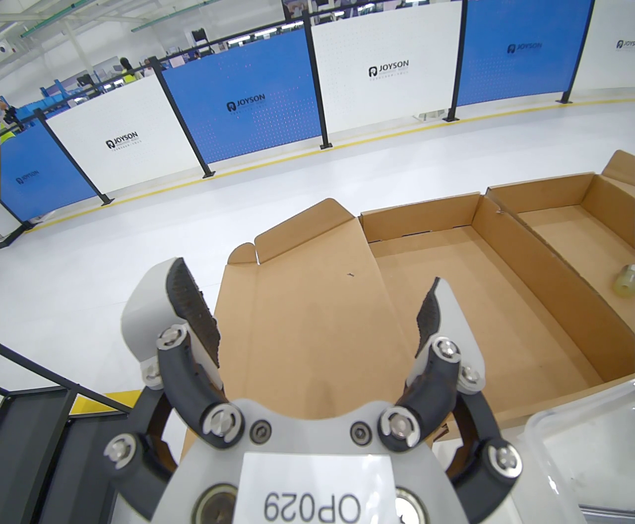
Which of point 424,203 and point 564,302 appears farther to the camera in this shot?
point 424,203

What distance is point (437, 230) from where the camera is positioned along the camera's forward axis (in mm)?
435

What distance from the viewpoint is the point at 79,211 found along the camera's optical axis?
2.688m

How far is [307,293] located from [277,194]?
187.6 cm

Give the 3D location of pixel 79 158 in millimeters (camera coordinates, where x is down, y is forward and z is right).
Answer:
(-1163, 2392, -2474)

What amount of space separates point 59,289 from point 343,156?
272.5 centimetres

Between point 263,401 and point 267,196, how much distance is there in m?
2.001

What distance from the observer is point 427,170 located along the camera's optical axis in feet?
6.333

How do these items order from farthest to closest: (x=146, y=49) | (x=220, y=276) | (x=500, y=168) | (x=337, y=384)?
(x=146, y=49)
(x=500, y=168)
(x=220, y=276)
(x=337, y=384)

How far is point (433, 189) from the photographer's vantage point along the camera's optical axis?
68.30 inches

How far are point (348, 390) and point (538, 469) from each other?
18.9 cm

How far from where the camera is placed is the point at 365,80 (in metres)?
2.323

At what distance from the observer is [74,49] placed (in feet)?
9.650

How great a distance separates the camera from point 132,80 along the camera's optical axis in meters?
2.172

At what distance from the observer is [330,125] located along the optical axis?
8.609 feet

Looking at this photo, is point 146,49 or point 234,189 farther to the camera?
point 146,49

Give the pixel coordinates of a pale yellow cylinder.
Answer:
[623,281]

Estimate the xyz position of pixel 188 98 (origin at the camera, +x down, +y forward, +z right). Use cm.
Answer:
(-165.3, 226.6, -118.9)
